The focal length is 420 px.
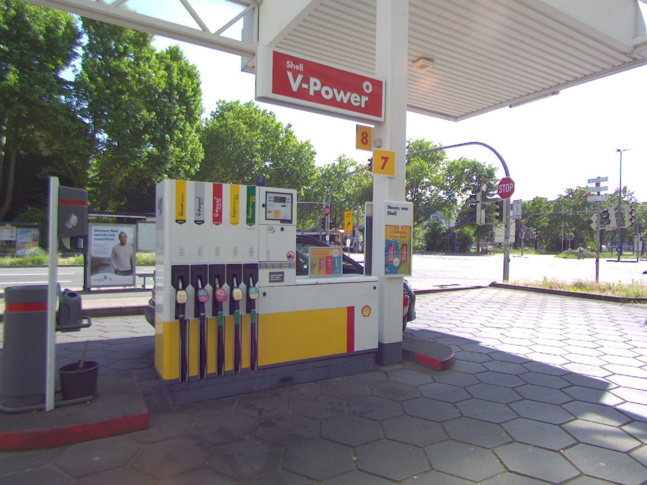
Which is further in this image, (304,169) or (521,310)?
(304,169)

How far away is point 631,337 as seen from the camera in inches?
260

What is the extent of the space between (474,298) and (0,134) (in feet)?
138

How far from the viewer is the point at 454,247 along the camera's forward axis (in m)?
67.5

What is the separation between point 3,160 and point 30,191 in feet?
11.0

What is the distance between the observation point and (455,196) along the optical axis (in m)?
73.2

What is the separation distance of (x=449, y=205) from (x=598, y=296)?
65.3m

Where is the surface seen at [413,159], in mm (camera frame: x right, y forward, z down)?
(14140, 65616, -12587)

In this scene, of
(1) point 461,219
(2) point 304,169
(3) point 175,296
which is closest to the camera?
(3) point 175,296

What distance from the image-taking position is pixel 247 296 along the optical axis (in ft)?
12.7

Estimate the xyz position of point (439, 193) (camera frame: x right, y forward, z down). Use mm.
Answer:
(19730, 70921, -8065)

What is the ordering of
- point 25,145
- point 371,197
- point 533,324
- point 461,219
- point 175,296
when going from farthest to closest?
point 461,219 > point 25,145 > point 533,324 > point 371,197 > point 175,296

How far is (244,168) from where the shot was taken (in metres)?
53.3

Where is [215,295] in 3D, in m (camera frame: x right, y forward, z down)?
(-0.96, 3.70, 0.45)

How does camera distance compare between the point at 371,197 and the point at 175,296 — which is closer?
the point at 175,296

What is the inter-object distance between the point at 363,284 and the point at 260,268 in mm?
1268

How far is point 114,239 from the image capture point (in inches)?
505

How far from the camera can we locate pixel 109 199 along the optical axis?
41.0 meters

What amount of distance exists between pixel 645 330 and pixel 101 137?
43.1m

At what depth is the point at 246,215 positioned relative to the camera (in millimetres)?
3999

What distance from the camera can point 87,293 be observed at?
1129 centimetres

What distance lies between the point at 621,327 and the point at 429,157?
214 feet
